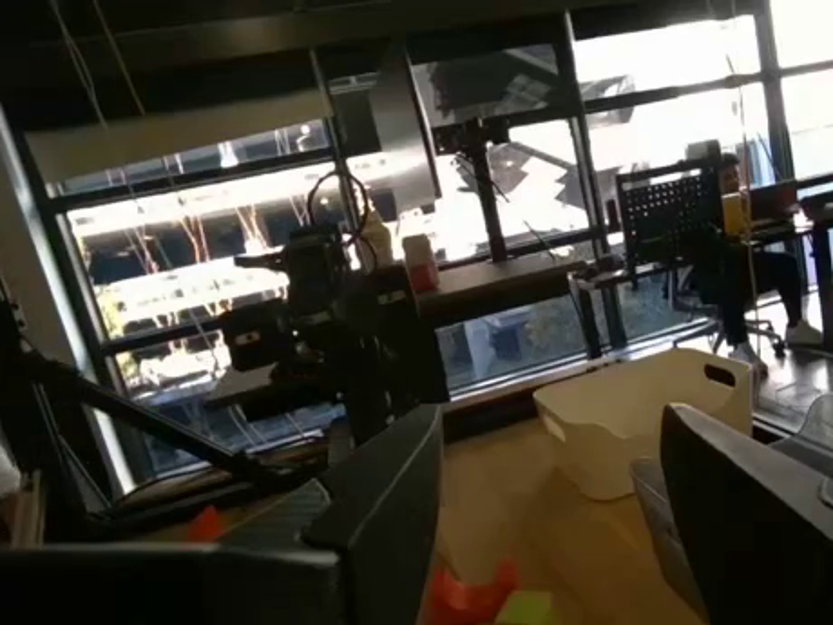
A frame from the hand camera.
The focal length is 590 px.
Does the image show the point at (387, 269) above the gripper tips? yes
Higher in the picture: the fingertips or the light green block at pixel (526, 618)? the fingertips
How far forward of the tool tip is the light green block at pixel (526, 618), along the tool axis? 18.1 centimeters
